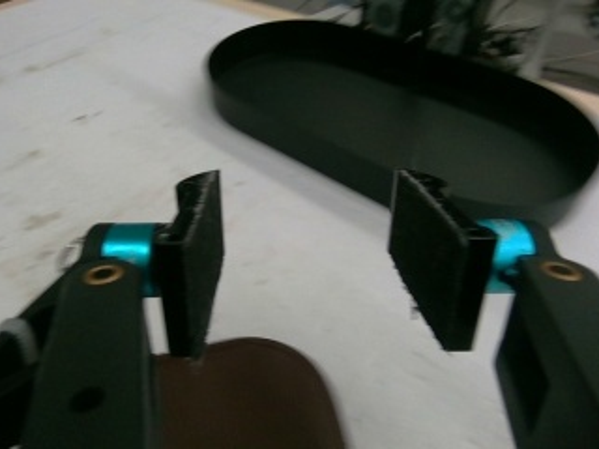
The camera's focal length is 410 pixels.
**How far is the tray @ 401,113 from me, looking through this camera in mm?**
about 329 millimetres

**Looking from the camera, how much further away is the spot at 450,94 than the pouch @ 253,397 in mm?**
about 169 millimetres

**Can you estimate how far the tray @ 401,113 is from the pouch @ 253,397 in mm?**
about 247 millimetres

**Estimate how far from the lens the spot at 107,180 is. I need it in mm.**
about 270 millimetres

